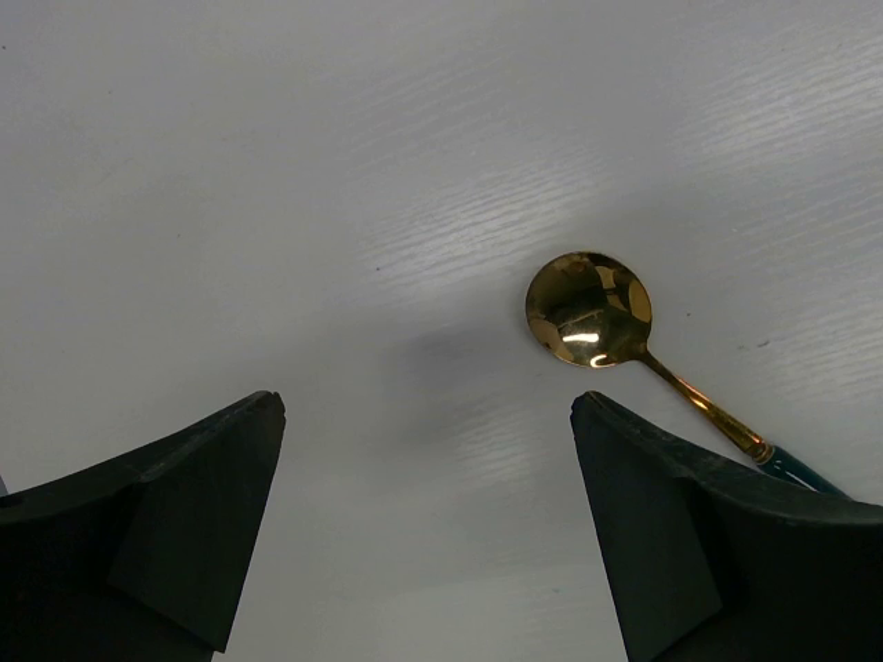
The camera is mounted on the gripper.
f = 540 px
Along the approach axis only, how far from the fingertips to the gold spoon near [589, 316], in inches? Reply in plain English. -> The fingertips would draw level with the gold spoon near [589, 316] after a forward move of 1.3 inches.
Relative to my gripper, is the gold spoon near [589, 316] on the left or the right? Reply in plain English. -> The gold spoon near [589, 316] lies to the gripper's right.
